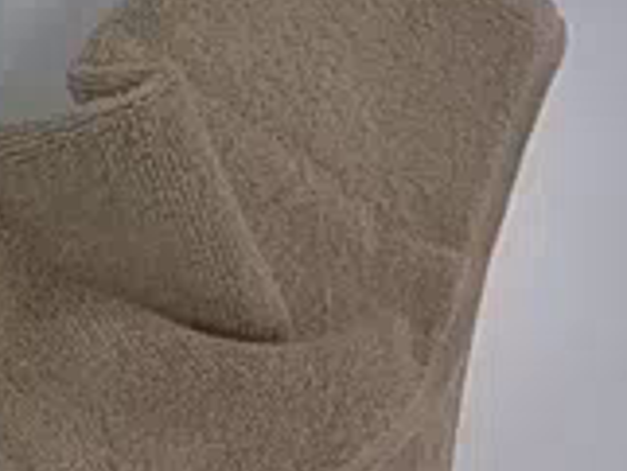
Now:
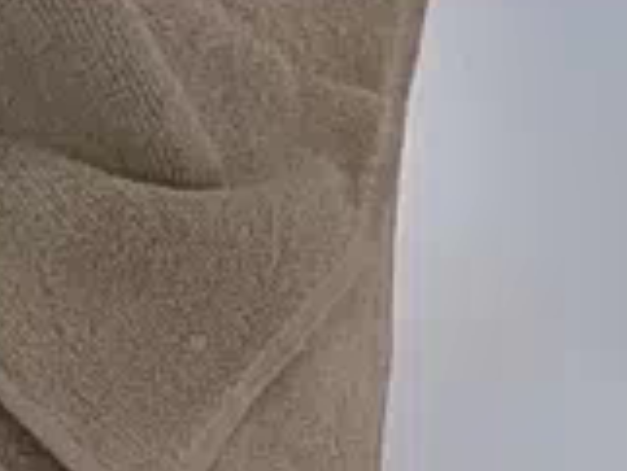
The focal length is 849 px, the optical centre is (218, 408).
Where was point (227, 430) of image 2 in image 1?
out of view
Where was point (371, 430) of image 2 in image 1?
out of view
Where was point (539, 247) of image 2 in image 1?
[614, 398]
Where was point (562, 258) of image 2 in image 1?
out of view
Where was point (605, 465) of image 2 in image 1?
out of view
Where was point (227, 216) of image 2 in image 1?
[286, 372]
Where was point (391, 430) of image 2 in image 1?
out of view
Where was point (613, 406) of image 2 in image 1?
out of view
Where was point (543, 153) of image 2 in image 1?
out of view
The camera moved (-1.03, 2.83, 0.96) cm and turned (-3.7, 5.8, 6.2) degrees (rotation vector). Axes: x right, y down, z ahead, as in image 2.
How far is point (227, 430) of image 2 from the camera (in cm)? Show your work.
Match in image 1: out of view, so can't triangulate
Depth: about 27.0 cm
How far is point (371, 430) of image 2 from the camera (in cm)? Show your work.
Match in image 1: out of view, so can't triangulate
Depth: about 31.0 cm
